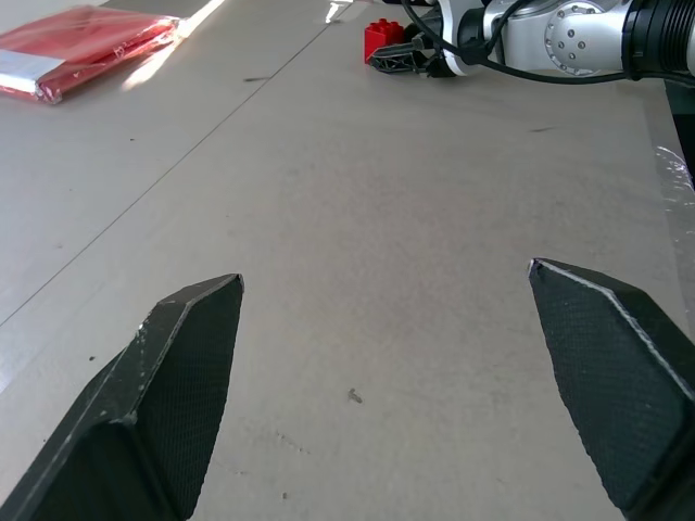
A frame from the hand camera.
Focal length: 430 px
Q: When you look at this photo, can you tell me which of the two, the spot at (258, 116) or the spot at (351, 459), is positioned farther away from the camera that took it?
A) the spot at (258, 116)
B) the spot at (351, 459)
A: A) the spot at (258, 116)
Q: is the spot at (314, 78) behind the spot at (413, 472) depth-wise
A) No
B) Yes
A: B) Yes
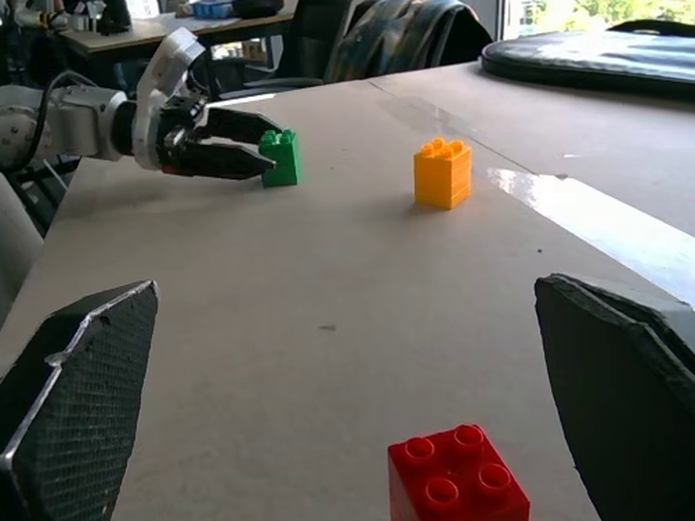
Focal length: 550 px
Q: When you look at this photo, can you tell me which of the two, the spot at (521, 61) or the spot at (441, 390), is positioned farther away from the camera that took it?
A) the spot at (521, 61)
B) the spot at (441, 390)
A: A) the spot at (521, 61)
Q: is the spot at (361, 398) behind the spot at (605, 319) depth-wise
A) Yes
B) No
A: A) Yes
